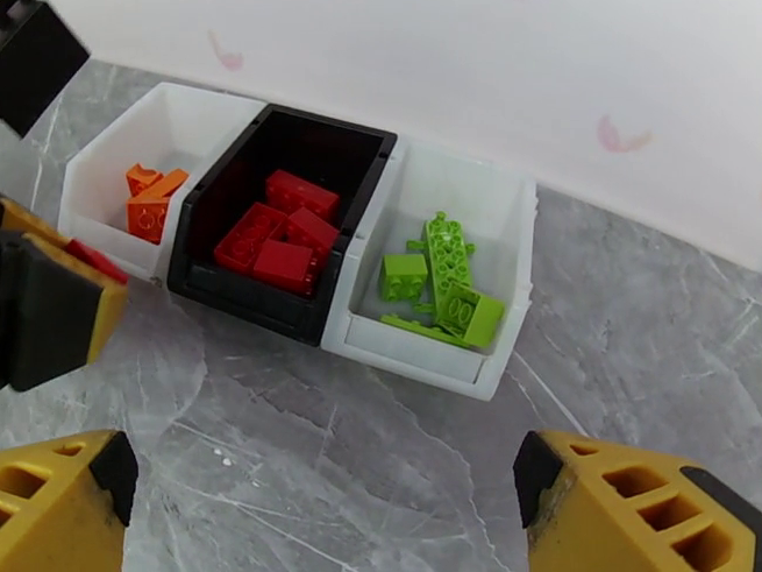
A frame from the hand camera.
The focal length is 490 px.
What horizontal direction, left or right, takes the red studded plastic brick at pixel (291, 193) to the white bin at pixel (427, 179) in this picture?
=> right
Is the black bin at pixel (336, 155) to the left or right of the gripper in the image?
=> right
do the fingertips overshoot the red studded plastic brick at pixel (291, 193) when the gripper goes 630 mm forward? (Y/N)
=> Y.
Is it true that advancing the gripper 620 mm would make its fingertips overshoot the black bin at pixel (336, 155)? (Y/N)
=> Y.
